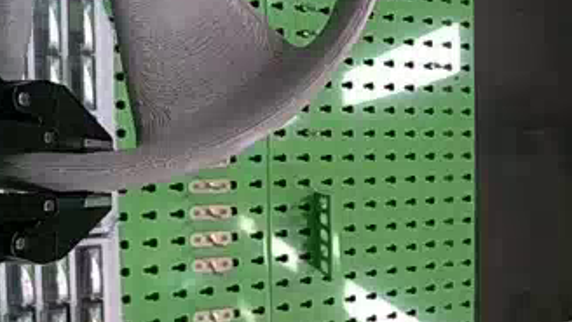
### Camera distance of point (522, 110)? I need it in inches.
40.2

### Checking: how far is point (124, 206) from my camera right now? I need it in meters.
0.648

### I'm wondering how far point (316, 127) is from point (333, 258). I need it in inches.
10.1

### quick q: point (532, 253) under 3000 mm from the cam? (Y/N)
Y

